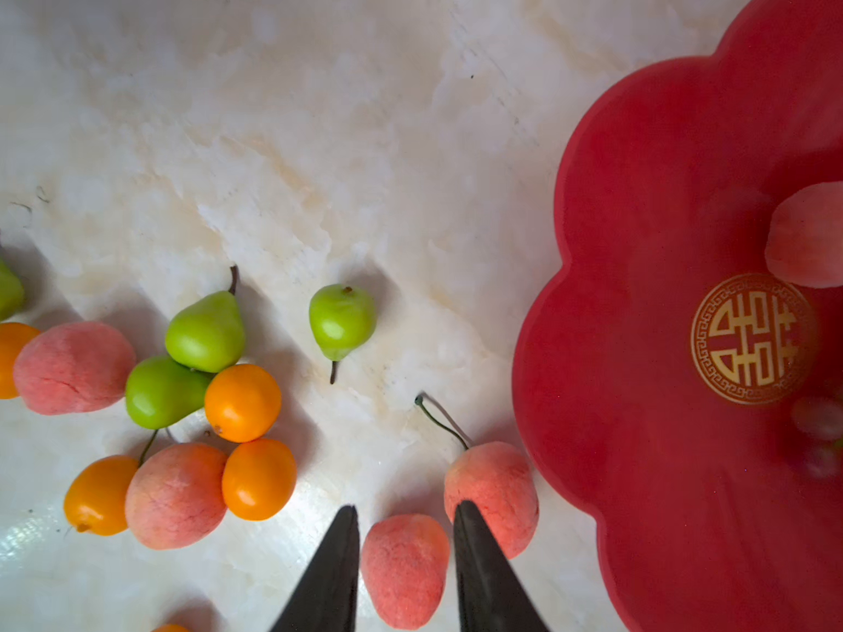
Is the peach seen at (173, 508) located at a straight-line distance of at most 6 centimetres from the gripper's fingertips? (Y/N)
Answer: N
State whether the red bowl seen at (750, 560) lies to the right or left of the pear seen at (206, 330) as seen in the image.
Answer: right
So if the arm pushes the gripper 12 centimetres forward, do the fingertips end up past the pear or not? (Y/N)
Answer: Y
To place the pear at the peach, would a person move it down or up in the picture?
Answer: down
